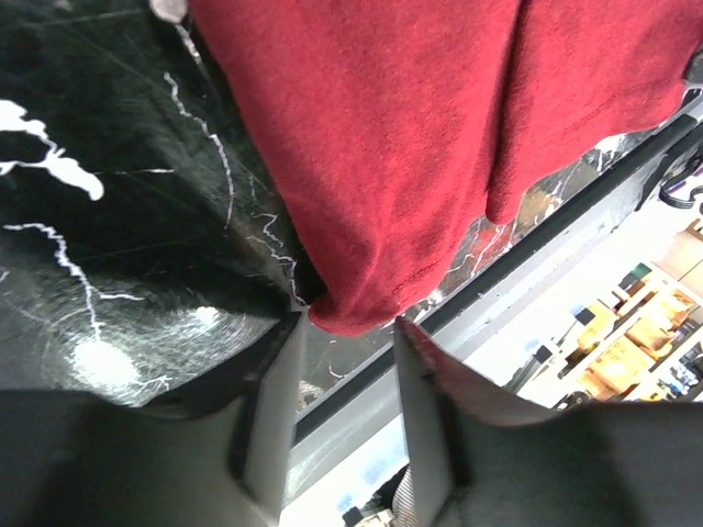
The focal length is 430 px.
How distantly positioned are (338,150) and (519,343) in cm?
51.1

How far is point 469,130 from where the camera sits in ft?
0.389

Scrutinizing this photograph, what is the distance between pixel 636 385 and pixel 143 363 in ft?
12.656

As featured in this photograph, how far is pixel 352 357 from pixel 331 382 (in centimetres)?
1.9

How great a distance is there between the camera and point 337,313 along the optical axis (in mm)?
144

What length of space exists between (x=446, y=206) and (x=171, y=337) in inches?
3.59

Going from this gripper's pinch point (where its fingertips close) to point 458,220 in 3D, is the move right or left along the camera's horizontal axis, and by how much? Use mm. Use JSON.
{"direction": "right", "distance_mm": 39}

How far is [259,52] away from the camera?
7.4 centimetres

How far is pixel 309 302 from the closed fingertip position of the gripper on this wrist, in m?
0.016

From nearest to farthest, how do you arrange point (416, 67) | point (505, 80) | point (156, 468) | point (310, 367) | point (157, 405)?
point (156, 468), point (157, 405), point (416, 67), point (505, 80), point (310, 367)

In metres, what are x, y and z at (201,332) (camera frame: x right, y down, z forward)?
(-0.045, 0.019, 0.126)

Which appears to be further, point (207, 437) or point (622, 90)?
point (622, 90)

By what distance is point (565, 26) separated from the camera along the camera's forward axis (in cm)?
11.9

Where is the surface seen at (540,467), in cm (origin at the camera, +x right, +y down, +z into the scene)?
(1.8, 1.9, 4.1)

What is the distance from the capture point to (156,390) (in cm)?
13.2

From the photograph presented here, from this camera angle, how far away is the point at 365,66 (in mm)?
88

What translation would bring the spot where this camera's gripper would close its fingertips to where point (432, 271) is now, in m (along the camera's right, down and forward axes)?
(0.030, -0.018, 0.003)

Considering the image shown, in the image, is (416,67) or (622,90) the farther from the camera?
(622,90)

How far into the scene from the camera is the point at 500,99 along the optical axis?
12.8 cm

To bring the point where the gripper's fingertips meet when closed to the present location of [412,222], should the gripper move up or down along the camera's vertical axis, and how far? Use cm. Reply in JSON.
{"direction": "up", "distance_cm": 3.3}

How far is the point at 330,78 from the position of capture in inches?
3.35

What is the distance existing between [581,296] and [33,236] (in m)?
0.688

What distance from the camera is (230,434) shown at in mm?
63

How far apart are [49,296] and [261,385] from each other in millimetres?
47

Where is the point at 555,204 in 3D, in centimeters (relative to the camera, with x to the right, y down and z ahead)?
(12.0, -3.7, 25.3)

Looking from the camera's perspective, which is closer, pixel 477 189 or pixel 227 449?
pixel 227 449

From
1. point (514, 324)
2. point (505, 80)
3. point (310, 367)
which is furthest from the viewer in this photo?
point (514, 324)
